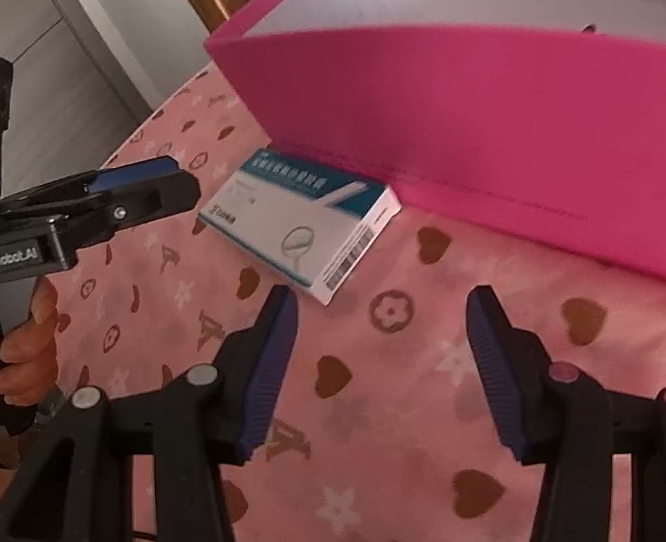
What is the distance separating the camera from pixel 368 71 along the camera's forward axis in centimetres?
13.3

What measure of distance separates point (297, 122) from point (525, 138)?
0.128m

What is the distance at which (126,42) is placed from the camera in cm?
112.0

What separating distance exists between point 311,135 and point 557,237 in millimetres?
134

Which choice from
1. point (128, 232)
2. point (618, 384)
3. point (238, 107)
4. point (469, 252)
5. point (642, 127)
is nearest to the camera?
point (642, 127)

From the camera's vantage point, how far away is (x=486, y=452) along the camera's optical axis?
13.0 cm

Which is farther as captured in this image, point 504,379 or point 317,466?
point 317,466

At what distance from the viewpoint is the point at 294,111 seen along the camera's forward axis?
0.196 metres

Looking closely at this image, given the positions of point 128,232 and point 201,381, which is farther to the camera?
point 128,232

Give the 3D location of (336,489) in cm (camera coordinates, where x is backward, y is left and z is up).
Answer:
(-14.6, 0.1, -8.8)

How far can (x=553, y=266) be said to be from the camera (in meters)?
0.151

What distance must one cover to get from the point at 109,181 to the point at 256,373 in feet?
0.620

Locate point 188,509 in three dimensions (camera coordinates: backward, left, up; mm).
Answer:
(-53, 23, -38)

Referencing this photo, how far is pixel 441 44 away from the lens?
0.101 m

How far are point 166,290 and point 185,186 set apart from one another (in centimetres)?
10.7

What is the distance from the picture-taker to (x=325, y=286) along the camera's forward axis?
0.191m

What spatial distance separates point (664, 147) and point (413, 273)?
12.2 centimetres

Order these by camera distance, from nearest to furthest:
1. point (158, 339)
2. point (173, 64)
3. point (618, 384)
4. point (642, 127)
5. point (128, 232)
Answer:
1. point (642, 127)
2. point (618, 384)
3. point (158, 339)
4. point (128, 232)
5. point (173, 64)

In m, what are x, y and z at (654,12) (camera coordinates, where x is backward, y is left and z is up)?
(-0.180, -0.232, 0.177)

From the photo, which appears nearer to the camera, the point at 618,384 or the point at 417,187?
the point at 618,384

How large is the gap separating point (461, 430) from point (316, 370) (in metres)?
0.070

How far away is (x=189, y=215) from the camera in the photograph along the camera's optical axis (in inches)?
11.54

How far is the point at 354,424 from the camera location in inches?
6.26
